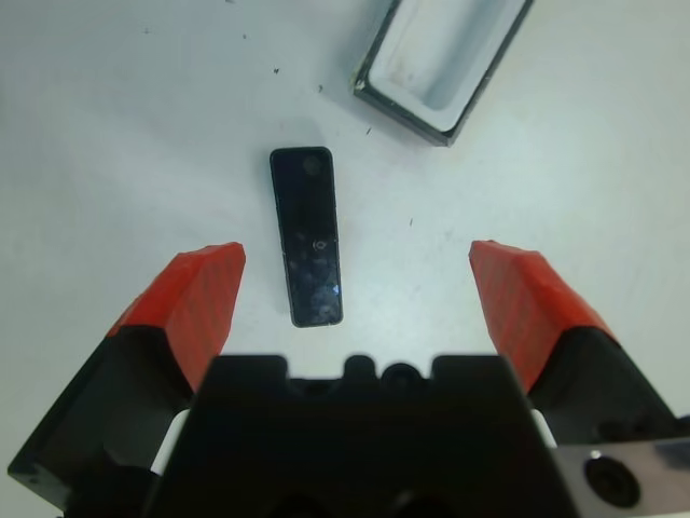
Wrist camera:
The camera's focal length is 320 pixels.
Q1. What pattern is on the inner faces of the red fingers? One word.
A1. Stripes

Q2. Camera-to-box at column 442, row 64 range (m)? Answer in a sentence.
A2. The camera is 0.146m from the box at column 442, row 64.

Q3. What's the as-the-crow-flies distance from the box at column 442, row 64 to the surface at column 519, row 138 (m)? Tell me briefly.
A3. About 0.053m.

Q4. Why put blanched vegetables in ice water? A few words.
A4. To stop them cooking further

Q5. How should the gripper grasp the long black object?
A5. Across its narrow width, near the middle

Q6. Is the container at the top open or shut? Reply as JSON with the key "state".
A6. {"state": "open"}

Q7. Where along the depth axis is the surface at column 23, row 113, counting from the camera (m)? Tell me briefly.
A7. 0.136m from the camera.

